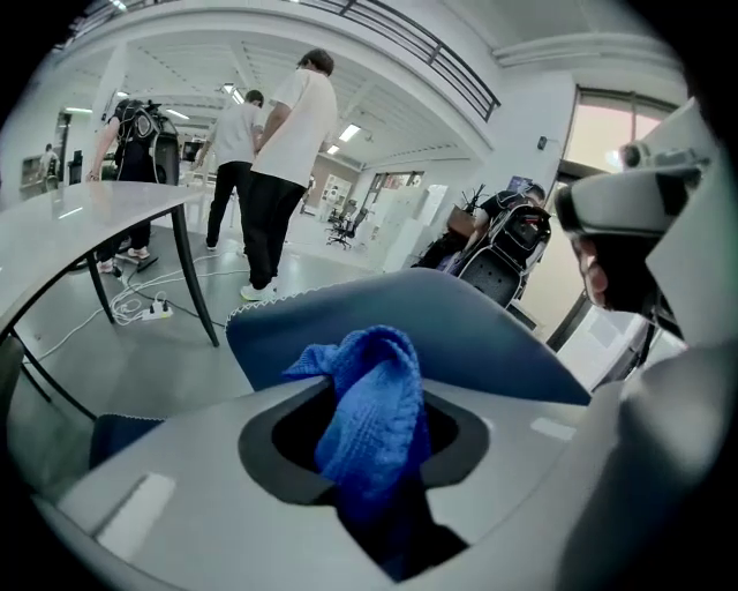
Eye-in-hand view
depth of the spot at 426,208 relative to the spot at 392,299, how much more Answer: 235.7 cm.
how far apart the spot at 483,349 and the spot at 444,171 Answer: 360.6 cm.
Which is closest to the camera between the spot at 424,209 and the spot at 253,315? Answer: The spot at 253,315.
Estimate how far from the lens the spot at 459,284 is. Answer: 10.2 cm.
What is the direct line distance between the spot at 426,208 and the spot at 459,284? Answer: 286.6 cm.
